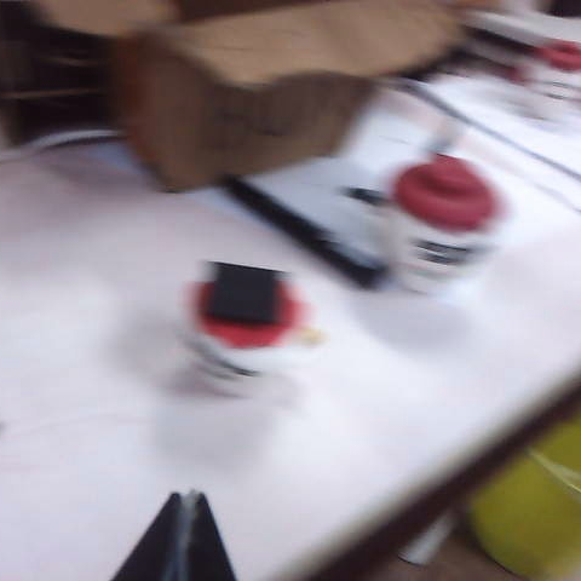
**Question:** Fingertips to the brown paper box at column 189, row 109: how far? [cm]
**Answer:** The gap is 30.2 cm.

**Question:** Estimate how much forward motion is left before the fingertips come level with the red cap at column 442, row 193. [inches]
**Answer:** Around 8.4 in forward.

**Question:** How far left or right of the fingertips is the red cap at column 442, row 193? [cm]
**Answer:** It's 11.1 cm right.

